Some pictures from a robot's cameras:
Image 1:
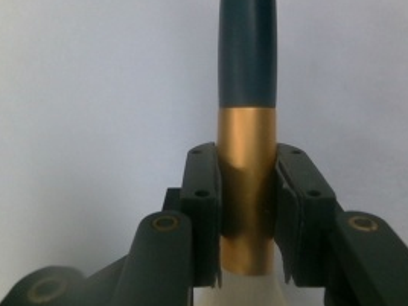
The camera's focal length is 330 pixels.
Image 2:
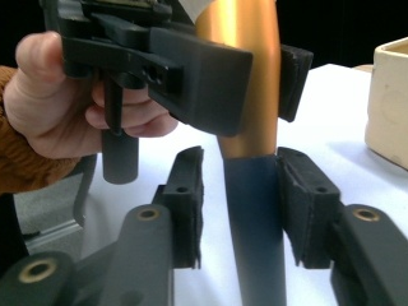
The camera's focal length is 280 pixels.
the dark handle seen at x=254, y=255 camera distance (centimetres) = 9.1
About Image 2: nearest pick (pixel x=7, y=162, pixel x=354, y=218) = pixel x=354, y=218
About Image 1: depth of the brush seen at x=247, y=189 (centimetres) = 7.9
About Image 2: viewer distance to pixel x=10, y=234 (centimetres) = 40.1
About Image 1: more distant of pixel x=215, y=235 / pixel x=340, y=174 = pixel x=340, y=174
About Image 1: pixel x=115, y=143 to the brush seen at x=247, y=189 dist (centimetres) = 10.7
